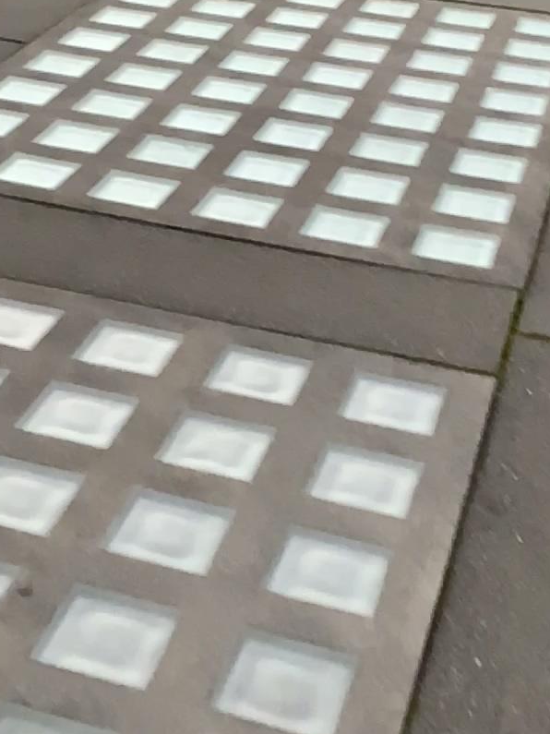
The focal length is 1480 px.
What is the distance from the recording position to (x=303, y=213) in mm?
3568

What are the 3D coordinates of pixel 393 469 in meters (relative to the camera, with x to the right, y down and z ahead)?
(0.21, 0.18, 2.65)

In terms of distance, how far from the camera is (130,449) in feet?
8.73

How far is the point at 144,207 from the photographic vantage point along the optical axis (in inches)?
139

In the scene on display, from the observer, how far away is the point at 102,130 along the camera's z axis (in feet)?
12.9

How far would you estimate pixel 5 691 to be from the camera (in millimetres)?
2084

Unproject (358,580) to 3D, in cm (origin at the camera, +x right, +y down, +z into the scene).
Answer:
(13, 33, 238)

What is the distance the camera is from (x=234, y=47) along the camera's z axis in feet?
15.0

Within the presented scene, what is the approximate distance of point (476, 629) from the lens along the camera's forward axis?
2282 mm

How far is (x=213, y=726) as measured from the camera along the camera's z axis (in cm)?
206

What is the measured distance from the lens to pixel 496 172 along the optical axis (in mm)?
3887
